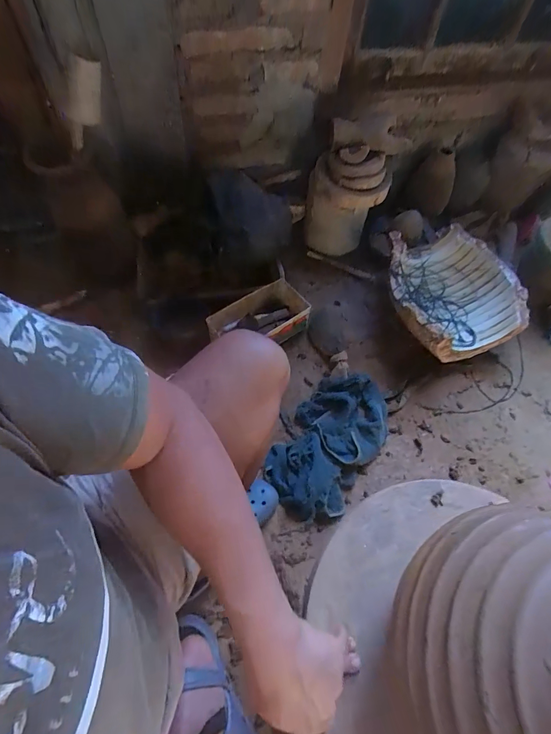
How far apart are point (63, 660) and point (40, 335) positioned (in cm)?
18.2

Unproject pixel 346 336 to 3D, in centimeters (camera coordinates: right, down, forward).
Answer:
(19.1, -8.3, 100.0)

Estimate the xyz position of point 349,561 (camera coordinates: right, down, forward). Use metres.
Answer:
(0.099, 0.260, 0.495)

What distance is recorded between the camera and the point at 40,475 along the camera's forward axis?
21.1 cm

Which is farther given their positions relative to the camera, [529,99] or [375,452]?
[529,99]

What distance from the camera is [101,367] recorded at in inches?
10.24

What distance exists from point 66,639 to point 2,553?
0.071m

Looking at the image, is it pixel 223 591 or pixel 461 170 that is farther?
pixel 461 170

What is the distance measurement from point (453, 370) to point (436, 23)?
0.837 meters

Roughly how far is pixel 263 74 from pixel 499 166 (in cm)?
70.3

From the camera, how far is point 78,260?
1.169m

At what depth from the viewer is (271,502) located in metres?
0.757

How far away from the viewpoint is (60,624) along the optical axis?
201mm

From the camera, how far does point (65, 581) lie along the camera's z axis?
21.0 cm

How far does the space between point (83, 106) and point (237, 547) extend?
844 mm

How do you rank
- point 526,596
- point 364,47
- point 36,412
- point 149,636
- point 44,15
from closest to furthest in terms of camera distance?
point 36,412 → point 526,596 → point 149,636 → point 44,15 → point 364,47

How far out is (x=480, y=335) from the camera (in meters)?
0.925

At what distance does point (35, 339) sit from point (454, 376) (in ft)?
3.081

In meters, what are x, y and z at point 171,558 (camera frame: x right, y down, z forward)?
(-0.127, 0.234, 0.451)

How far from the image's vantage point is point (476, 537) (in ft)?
1.108

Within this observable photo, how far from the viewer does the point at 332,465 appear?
2.559ft

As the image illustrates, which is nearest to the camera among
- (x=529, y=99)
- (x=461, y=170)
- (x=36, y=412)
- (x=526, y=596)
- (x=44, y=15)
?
(x=36, y=412)

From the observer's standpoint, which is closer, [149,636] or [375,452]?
[149,636]
